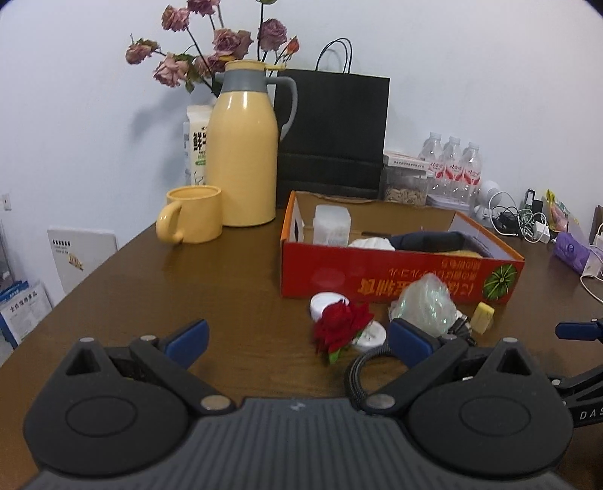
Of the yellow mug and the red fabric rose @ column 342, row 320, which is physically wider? the yellow mug
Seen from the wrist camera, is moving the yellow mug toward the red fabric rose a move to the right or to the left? right
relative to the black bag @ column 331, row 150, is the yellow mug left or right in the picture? left
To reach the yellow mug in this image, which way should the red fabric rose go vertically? up
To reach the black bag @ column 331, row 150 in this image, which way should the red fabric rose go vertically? up
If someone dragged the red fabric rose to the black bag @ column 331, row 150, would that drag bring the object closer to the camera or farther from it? farther
